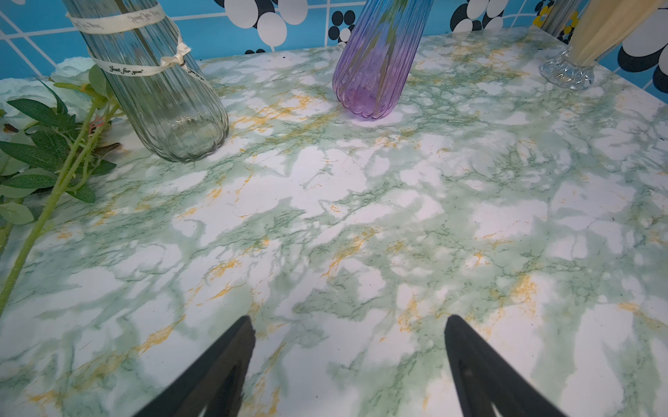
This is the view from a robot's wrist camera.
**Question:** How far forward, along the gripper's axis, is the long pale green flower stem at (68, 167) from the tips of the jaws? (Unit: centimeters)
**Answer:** 18.0

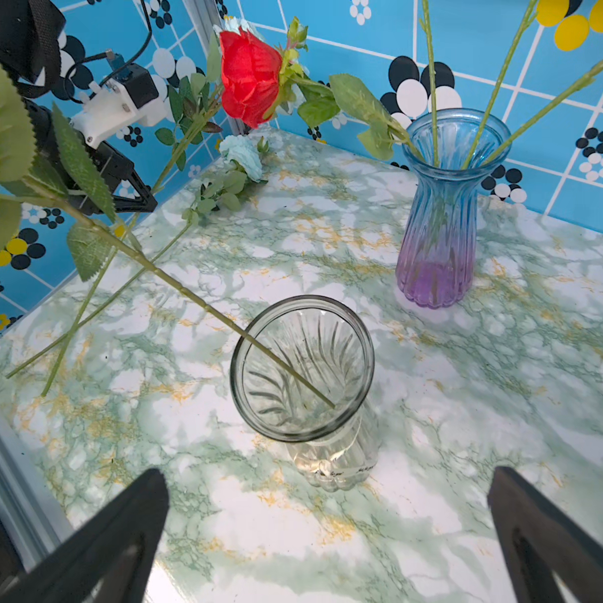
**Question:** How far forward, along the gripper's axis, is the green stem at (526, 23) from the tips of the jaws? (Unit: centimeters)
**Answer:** 28.8

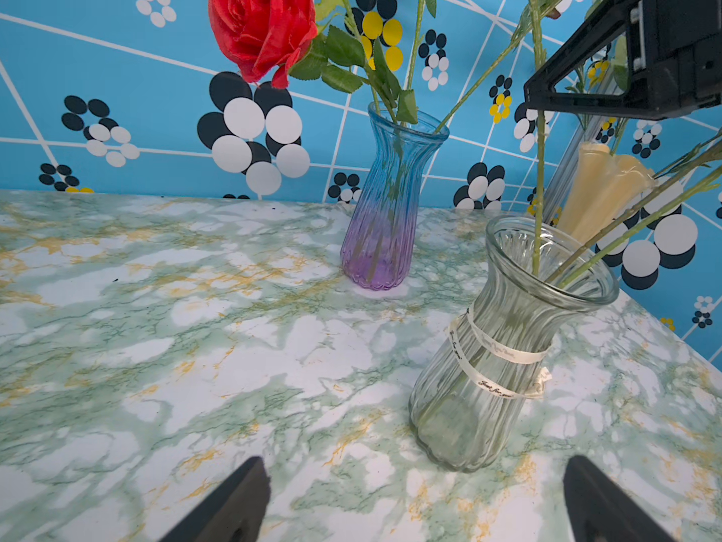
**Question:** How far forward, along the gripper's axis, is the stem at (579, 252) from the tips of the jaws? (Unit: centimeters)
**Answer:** 17.5

